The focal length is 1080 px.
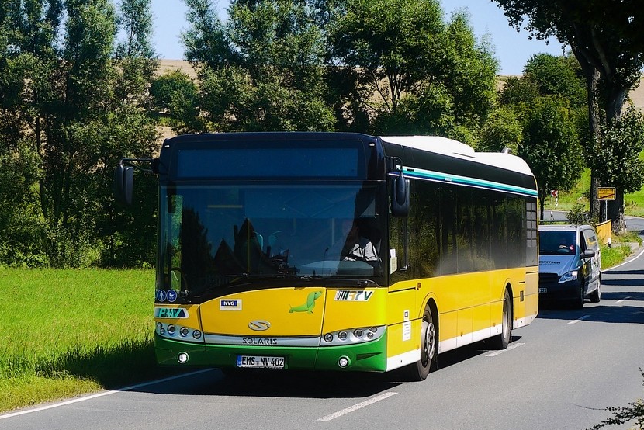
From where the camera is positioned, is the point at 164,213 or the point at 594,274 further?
the point at 594,274

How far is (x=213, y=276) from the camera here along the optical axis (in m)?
12.3

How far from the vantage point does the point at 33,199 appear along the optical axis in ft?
169

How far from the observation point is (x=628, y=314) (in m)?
25.3

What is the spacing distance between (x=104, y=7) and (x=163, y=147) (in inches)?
1564

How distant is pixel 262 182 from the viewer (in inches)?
481

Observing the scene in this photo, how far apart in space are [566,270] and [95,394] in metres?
16.8

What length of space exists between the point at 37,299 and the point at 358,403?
56.6 feet

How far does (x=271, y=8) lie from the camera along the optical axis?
55.8 meters

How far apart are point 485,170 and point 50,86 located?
37033 mm

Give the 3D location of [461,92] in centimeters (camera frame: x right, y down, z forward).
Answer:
(764, -671, 5942)

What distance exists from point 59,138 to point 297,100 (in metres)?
12.1

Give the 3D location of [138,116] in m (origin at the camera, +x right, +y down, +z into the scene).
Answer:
(-8.51, -4.55, 49.99)

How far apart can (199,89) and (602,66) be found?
2025cm

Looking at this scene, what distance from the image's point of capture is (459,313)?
15.2 m

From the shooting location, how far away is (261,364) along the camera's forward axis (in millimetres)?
12091

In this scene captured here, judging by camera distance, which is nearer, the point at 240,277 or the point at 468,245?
the point at 240,277

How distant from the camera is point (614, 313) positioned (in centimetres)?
2543

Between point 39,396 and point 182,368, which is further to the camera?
point 182,368

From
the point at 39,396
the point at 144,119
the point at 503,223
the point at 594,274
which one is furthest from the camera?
the point at 144,119

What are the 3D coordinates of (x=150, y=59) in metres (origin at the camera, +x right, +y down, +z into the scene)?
(-9.13, -8.30, 57.57)

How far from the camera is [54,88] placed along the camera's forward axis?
50.7 metres

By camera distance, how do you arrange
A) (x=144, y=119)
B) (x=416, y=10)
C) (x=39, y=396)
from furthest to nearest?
(x=416, y=10), (x=144, y=119), (x=39, y=396)
